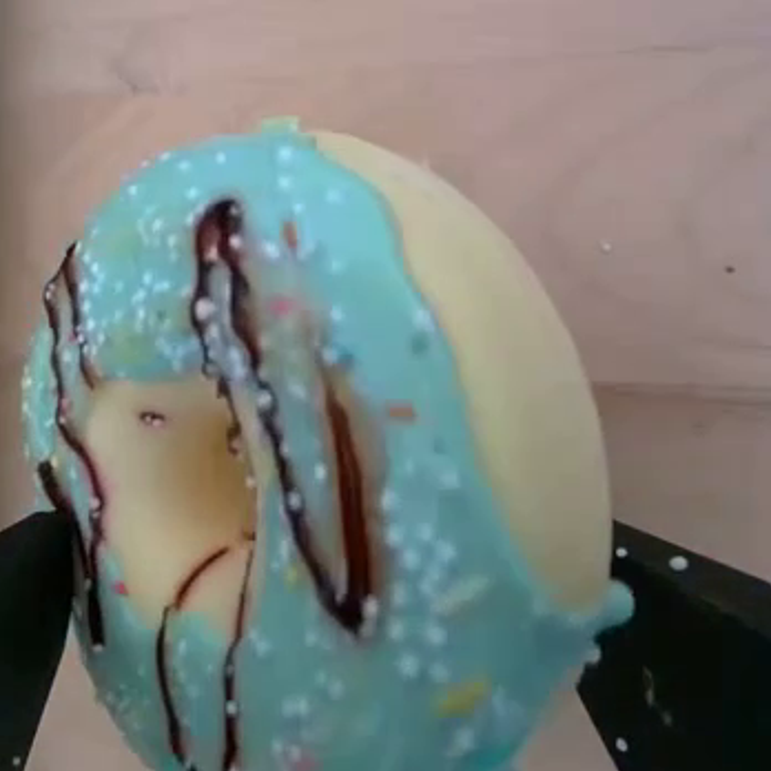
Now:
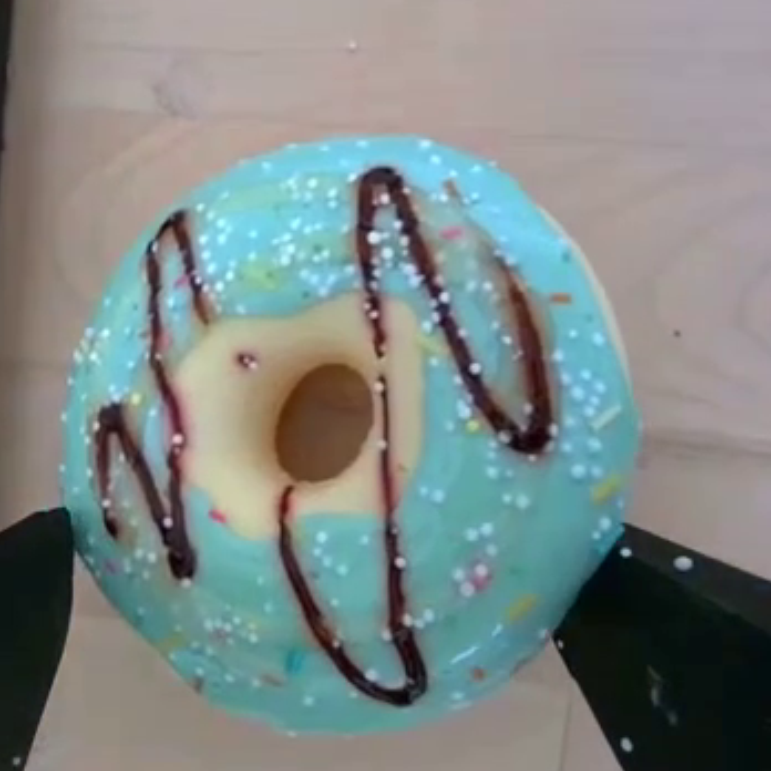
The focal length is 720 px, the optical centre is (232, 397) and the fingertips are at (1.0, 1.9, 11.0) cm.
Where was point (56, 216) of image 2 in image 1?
[25, 212]
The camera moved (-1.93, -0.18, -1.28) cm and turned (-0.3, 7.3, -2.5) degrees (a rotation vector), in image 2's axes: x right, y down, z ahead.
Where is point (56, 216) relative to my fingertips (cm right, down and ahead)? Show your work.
In image 1: (25, 212)
Lens distortion: small
With the camera's turn undone = (25, 212) rotated by (0.3, -7.3, 2.5) degrees = (-70, 188)
Parallax in x = -70 - 56 = -126 px
Pixels from centre = -70 - 232 = -302 px
Depth = (focal length * move right - pixels from centre * move ahead) / parallax = (720 * (-1.93) - (-302) * (-1.28)) / (-126) = (-1389.6 - 386.56) / (-126) = -1776.16 / (-126) = 14.1 cm
Right of the camera = (x - centre x) * depth / focal length = (56 - 232) * 14.1 / 720 = -3.4 cm
Down from the camera = (y - centre y) * depth / focal length = (216 - 397) * 14.1 / 720 = -3.5 cm
From the fingertips = (right, down, depth) - fingertips = (-3.4, -3.5, 14.1) - (1.0, 1.9, 11.0) = (-4.4, -5.4, 3.1) cm
Is that point where the fingertips would close? no
